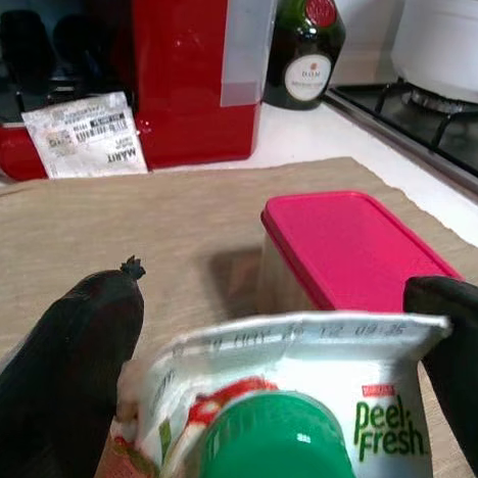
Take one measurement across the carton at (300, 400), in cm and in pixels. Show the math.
Physical size ~ 5.6 cm
Edges: (134, 401), (420, 400)
Size in pixels = sqrt((420 - 134)**2 + (401 - 400)**2) = 286 px
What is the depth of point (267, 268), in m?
0.200
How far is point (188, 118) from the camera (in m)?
0.324
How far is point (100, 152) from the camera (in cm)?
29.5
